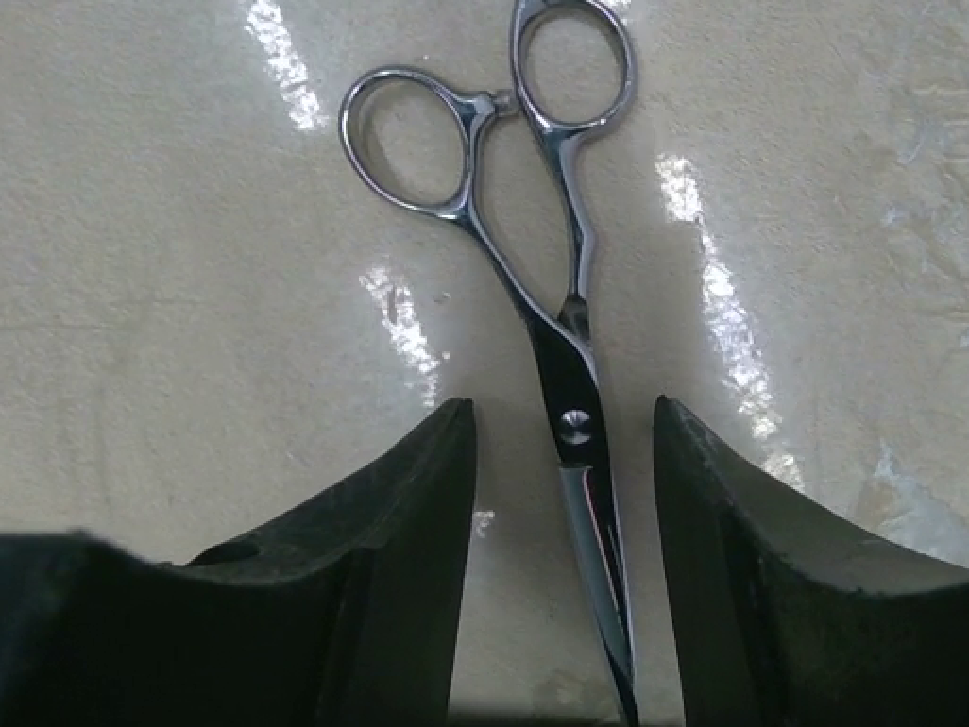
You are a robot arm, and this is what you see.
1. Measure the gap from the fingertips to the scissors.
~1.4 centimetres
